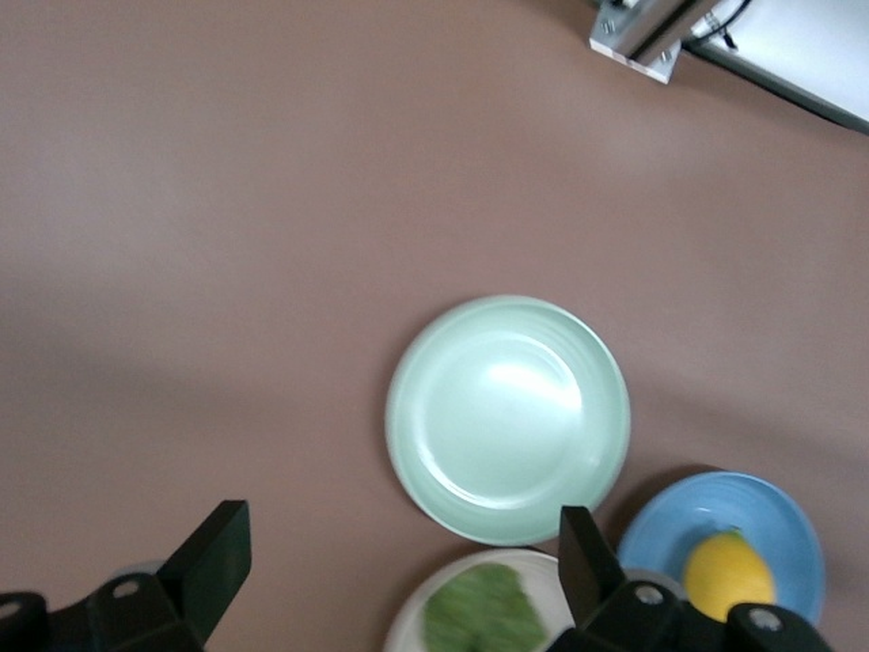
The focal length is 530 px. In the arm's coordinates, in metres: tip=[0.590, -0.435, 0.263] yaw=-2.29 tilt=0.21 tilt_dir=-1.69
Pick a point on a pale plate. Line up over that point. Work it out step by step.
Pale plate: at (508, 410)
Going straight down, the gripper lands at: (371, 419)
Offset right in the image ~ 0.112 m
Offset up in the image ~ 0.002 m
Image right, in the arm's axes = (cos(yaw), sin(yaw)) = (cos(-2.29), sin(-2.29)) = (-0.659, -0.752)
Image up, in the arm's axes = (-sin(yaw), cos(yaw)) = (0.752, -0.659)
Move = offset right * image right + offset up * image up = 0.112 * (-0.659, -0.752) + 0.002 * (0.752, -0.659) = (-0.072, -0.086) m
New position = tip + move = (0.590, -0.435) + (-0.072, -0.086) = (0.518, -0.521) m
Distance to move = sqrt((-0.072)**2 + (-0.086)**2) = 0.112 m
Lined up to begin with (within 0.02 m)? 0.112 >= 0.02, so no
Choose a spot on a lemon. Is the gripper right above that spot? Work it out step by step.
Lemon: at (725, 576)
Going straight down, the gripper lands at: (371, 419)
Offset right in the image ~ 0.271 m
Offset up in the image ~ -0.128 m
Image right, in the arm's axes = (cos(yaw), sin(yaw)) = (cos(-2.29), sin(-2.29)) = (-0.659, -0.752)
Image up, in the arm's axes = (-sin(yaw), cos(yaw)) = (0.752, -0.659)
Move = offset right * image right + offset up * image up = 0.271 * (-0.659, -0.752) + (-0.128) * (0.752, -0.659) = (-0.275, -0.119) m
New position = tip + move = (0.590, -0.435) + (-0.275, -0.119) = (0.315, -0.554) m
Distance to move = sqrt((-0.275)**2 + (-0.119)**2) = 0.300 m
Lined up (within 0.02 m)? 0.300 >= 0.02, so no
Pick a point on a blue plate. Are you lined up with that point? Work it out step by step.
Blue plate: at (708, 503)
Going straight down, the gripper lands at: (371, 419)
Offset right in the image ~ 0.292 m
Offset up in the image ~ -0.086 m
Image right, in the arm's axes = (cos(yaw), sin(yaw)) = (cos(-2.29), sin(-2.29)) = (-0.659, -0.752)
Image up, in the arm's axes = (-sin(yaw), cos(yaw)) = (0.752, -0.659)
Move = offset right * image right + offset up * image up = 0.292 * (-0.659, -0.752) + (-0.086) * (0.752, -0.659) = (-0.257, -0.163) m
New position = tip + move = (0.590, -0.435) + (-0.257, -0.163) = (0.333, -0.598) m
Distance to move = sqrt((-0.257)**2 + (-0.163)**2) = 0.304 m
Lined up (within 0.02 m)? 0.304 >= 0.02, so no
